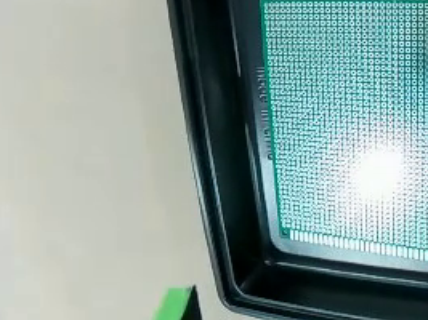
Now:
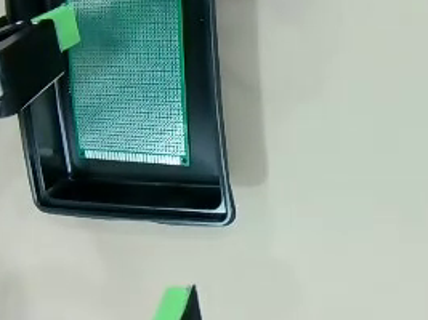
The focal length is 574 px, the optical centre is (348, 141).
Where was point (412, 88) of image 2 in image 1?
out of view
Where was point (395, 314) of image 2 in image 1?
out of view
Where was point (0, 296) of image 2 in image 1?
out of view
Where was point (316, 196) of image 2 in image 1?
out of view
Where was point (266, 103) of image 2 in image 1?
out of view
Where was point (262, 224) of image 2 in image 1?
out of view
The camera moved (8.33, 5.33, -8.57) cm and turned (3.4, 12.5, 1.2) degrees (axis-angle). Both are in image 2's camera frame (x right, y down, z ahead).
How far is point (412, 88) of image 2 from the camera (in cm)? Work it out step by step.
Same point in image 1: out of view, so can't triangulate
Depth ~ 30.5 cm
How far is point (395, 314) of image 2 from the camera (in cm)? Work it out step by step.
Same point in image 1: out of view, so can't triangulate
Depth ~ 34.6 cm
